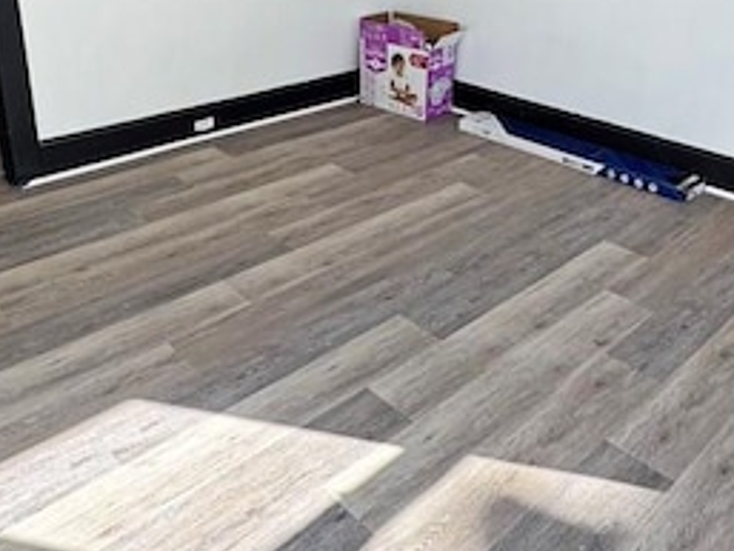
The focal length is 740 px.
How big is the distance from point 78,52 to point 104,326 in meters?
1.39

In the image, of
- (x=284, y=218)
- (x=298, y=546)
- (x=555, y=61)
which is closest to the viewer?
(x=298, y=546)

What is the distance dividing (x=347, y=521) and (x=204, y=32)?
249cm

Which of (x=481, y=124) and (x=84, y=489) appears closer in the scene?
(x=84, y=489)

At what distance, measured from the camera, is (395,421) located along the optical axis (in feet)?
6.56

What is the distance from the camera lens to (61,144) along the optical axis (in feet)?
10.3

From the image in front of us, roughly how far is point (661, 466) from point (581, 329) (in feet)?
1.73

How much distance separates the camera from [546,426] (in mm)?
1982

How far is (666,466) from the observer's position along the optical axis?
187cm

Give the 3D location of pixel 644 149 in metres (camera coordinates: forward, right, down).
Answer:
(3.30, 1.27, -0.60)

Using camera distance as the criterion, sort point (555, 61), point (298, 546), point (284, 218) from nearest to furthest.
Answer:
point (298, 546)
point (284, 218)
point (555, 61)

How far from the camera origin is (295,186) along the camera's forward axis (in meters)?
3.16

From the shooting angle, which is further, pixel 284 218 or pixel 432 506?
pixel 284 218

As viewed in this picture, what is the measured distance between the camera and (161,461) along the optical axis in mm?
1881

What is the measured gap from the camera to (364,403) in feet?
6.72

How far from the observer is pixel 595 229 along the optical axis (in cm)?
284

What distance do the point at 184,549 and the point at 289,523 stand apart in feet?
0.73

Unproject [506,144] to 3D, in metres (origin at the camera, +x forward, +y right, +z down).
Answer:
(3.57, 0.69, -0.67)

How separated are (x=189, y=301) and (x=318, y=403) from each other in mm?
637

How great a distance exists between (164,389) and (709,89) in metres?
2.43

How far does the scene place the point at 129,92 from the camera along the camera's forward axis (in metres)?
3.28

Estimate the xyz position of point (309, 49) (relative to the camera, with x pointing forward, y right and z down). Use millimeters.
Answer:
(3866, -313, -1254)

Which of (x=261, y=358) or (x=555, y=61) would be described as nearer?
(x=261, y=358)
